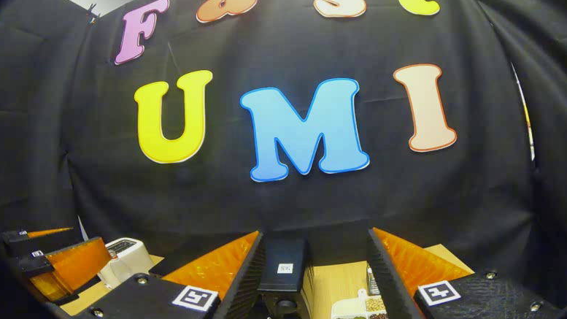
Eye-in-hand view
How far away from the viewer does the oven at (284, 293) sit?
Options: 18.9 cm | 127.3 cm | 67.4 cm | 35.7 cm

35.7 cm

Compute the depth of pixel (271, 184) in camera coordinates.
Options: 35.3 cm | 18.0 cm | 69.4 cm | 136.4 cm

69.4 cm

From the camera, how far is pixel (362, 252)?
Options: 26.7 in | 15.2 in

26.7 in

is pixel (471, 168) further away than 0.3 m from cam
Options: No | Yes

Yes

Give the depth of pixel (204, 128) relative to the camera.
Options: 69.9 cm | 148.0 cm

69.9 cm

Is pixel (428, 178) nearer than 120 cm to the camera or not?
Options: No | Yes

Yes

